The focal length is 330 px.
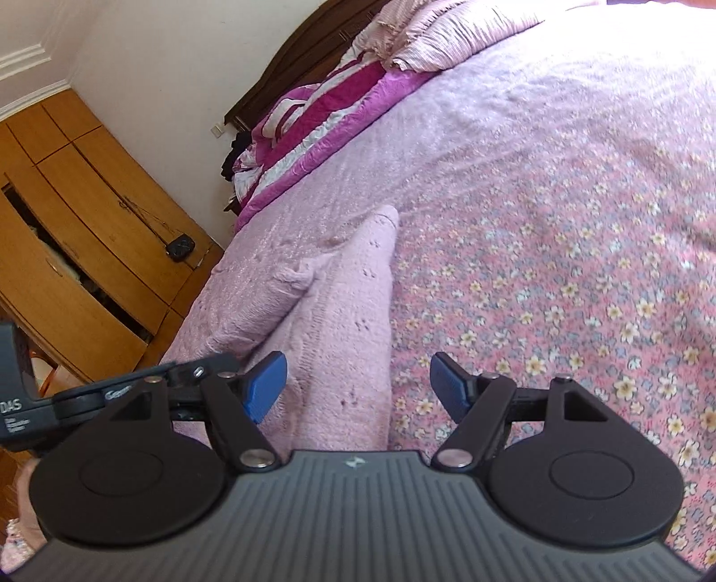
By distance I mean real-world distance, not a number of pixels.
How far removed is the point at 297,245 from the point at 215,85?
2.00 m

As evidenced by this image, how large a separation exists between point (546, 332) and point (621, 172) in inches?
5.99

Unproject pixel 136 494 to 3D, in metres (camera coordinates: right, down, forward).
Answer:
(-0.037, 0.036, 0.038)

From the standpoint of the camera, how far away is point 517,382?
146 millimetres

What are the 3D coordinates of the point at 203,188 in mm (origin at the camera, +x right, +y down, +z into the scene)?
(-1224, -732, 2394)

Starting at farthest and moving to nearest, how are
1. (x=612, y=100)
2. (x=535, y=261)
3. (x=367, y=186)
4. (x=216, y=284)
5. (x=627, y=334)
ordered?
(x=216, y=284) > (x=367, y=186) > (x=612, y=100) > (x=535, y=261) > (x=627, y=334)

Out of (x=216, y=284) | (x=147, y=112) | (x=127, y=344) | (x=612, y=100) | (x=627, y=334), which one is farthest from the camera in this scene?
(x=147, y=112)

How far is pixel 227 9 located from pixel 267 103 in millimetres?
769

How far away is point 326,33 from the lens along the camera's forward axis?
1570 millimetres

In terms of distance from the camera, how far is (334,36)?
1582 millimetres

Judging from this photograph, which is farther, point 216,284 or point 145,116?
point 145,116

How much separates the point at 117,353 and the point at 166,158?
1.57m

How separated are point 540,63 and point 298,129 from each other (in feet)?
4.31

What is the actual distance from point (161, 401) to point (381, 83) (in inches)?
45.71

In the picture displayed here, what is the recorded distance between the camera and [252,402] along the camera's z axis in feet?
0.31

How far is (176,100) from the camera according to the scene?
191.5cm

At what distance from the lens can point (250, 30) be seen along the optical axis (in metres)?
1.61

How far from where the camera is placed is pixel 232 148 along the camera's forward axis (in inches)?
85.44

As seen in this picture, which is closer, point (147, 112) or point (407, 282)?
point (407, 282)

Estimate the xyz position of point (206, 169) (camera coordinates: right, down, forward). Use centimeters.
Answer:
(-115.6, -85.0, 228.5)

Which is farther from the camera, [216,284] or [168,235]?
[168,235]

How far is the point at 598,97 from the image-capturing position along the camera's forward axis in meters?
0.27

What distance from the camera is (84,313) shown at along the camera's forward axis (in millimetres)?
1426
